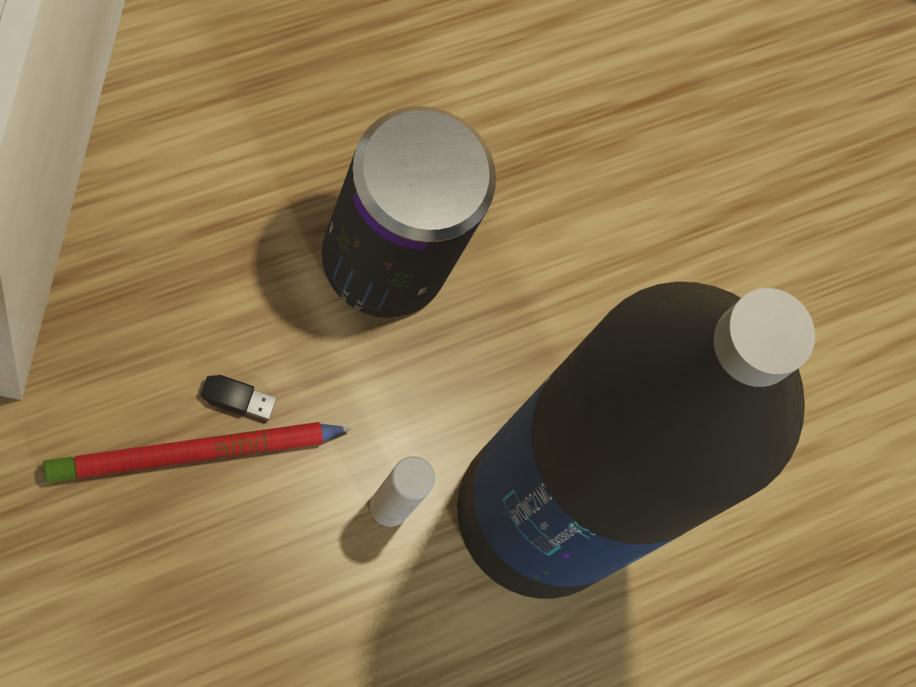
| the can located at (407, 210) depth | 75.1 centimeters |
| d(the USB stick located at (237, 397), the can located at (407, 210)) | 14.4 centimeters |
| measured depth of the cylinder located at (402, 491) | 76.8 centimeters |
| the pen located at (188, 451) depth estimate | 81.2 centimeters |
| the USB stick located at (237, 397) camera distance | 82.8 centimeters |
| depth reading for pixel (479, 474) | 79.6 centimeters |
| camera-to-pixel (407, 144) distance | 76.0 centimeters |
